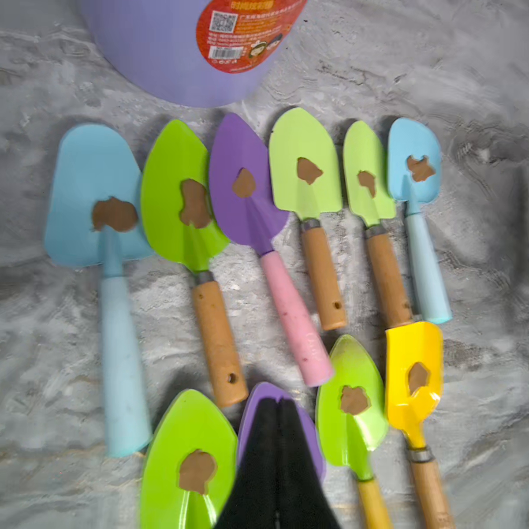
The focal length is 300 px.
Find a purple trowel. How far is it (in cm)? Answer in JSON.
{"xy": [251, 219], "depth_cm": 25.2}
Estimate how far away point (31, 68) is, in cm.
21.7
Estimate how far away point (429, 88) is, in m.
0.36
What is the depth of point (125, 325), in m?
0.20
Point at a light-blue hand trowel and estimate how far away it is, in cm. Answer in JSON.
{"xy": [95, 234], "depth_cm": 21.4}
